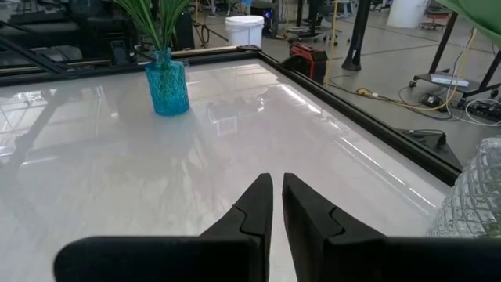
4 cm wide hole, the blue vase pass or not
No.
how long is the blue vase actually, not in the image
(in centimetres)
Estimated 11.1 cm.
